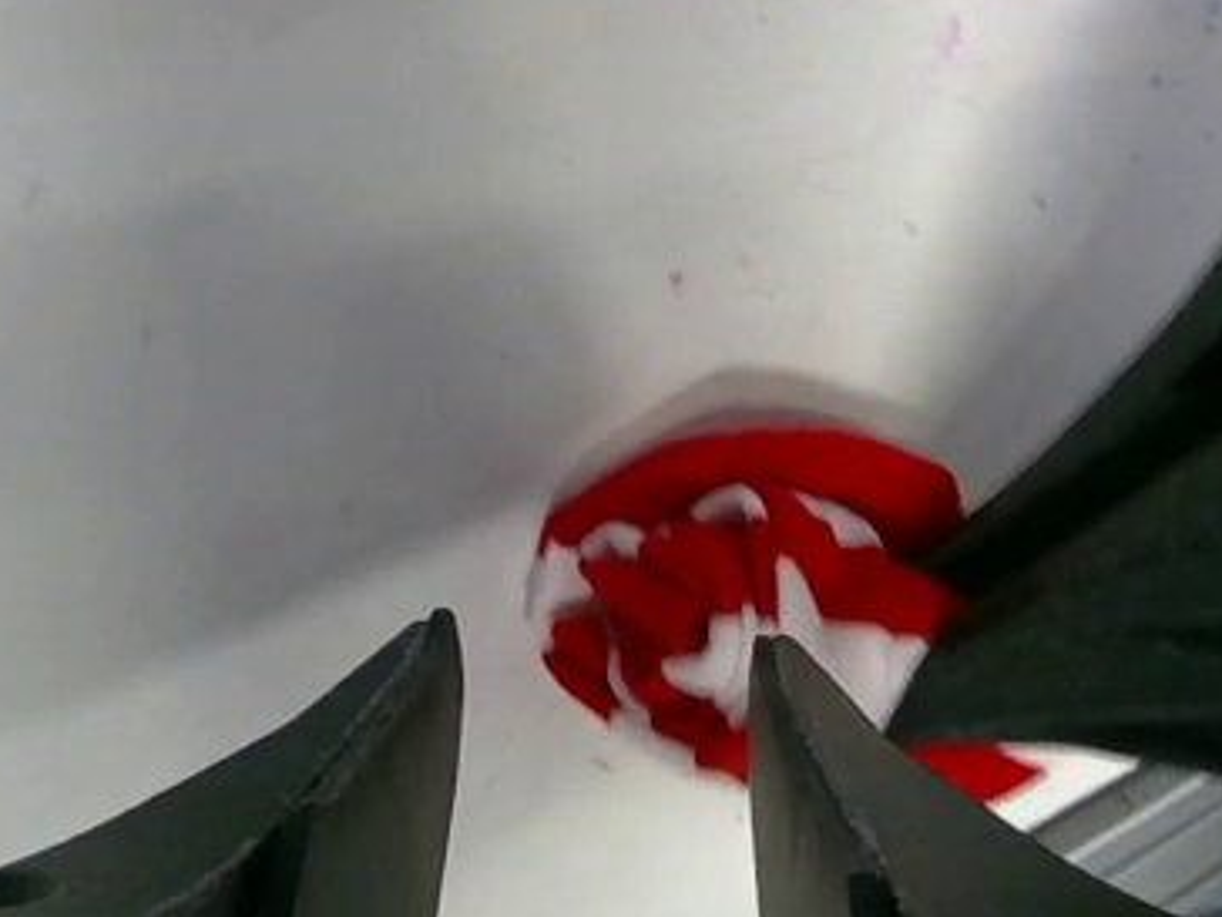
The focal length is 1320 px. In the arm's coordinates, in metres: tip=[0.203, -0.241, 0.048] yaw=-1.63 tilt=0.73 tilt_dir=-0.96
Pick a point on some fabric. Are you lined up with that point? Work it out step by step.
Fabric: pixel (716, 542)
Where the gripper would land if it went straight down: (434, 512)
Offset right in the picture ≈ 0.031 m
Offset up in the picture ≈ -0.003 m
Picture right, in the arm's axes = (cos(yaw), sin(yaw)) = (cos(-1.63), sin(-1.63)) = (-0.059, -0.998)
Picture up, in the arm's axes = (-sin(yaw), cos(yaw)) = (0.998, -0.059)
Move = offset right · picture right + offset up · picture up = 0.031 · (-0.059, -0.998) + (-0.003) · (0.998, -0.059) = (-0.005, -0.031) m
New position = tip + move = (0.203, -0.241) + (-0.005, -0.031) = (0.198, -0.272) m
Length of the move = √((-0.005)² + (-0.031)²) = 0.031 m
Lined up (within 0.02 m)? 0.031 ≥ 0.02, so no
